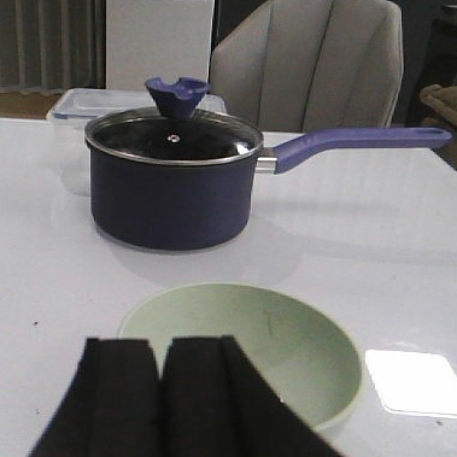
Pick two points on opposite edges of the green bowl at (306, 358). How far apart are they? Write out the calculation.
Real size ~ 13.4 cm
Edges: (146, 300), (359, 386)
Size in pixels = sqrt((359 - 146)**2 + (386 - 300)**2) = 230 px
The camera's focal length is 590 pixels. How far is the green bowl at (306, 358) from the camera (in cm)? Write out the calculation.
Depth = focal length * real size / size in pixels = 590 * 13.4 / 230 = 34.4 cm
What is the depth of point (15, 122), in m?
0.916
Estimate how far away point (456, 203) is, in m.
0.689
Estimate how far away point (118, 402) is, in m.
0.096
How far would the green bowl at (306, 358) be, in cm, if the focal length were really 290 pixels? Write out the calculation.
Depth = focal length * real size / size in pixels = 290 * 13.4 / 230 = 16.9 cm
